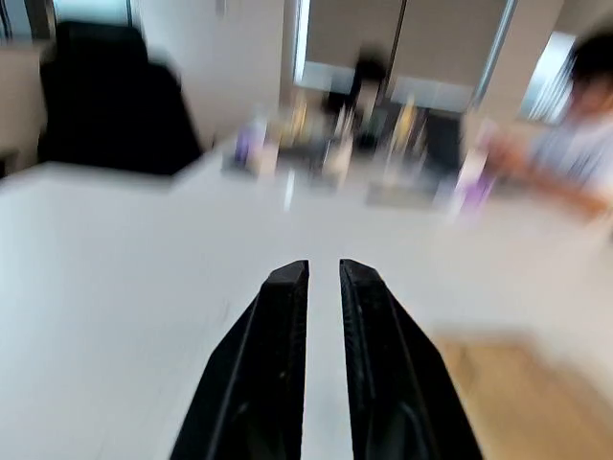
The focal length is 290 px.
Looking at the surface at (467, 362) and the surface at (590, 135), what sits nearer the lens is the surface at (467, 362).
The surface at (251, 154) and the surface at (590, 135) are 116.1 cm apart.
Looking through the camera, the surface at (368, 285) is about 7.4 cm away.
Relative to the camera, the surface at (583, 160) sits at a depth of 101.6 cm.
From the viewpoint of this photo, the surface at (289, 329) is 6.3 cm away.
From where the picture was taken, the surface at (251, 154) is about 84.1 cm away.
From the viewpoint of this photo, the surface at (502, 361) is 30.9 cm away.
